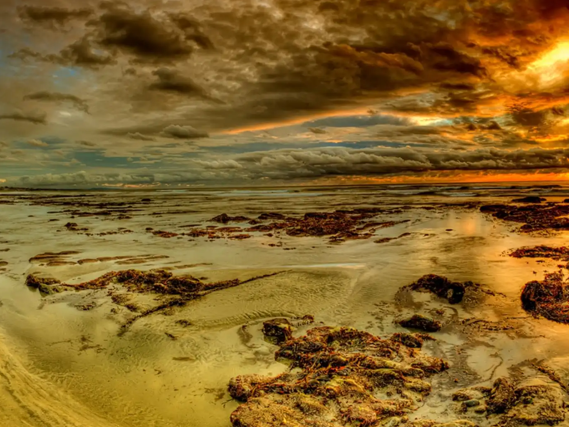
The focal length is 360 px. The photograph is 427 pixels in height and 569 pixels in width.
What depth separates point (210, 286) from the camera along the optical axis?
27.7 ft

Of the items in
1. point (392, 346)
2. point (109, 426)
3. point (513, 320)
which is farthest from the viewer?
point (513, 320)

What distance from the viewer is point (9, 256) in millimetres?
11951

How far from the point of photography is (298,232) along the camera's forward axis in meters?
17.1

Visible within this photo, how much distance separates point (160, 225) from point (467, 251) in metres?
15.5

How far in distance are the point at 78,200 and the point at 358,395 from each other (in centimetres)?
5608

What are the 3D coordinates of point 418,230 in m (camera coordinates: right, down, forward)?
(6.16, 0.78, 16.78)

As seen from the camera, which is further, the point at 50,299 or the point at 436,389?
the point at 50,299

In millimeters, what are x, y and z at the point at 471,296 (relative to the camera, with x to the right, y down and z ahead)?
(3795, 1694, 7432)

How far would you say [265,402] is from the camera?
158 inches

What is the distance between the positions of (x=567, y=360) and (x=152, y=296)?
7157 mm

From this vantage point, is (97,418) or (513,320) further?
(513,320)

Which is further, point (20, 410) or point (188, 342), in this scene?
point (188, 342)

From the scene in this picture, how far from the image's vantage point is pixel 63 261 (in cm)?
1103

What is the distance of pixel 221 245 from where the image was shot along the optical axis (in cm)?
1394

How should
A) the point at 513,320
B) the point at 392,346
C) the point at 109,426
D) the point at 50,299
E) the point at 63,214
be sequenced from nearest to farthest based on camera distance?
the point at 109,426, the point at 392,346, the point at 513,320, the point at 50,299, the point at 63,214

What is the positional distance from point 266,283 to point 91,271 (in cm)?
504

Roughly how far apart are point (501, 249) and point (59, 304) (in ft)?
41.6

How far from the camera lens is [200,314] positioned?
22.5 ft

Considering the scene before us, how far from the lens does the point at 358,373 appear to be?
4561 mm

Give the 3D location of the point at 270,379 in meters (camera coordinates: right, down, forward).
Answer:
(-0.17, 2.07, 4.54)

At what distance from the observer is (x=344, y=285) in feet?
28.0

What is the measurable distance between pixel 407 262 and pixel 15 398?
9.26 metres
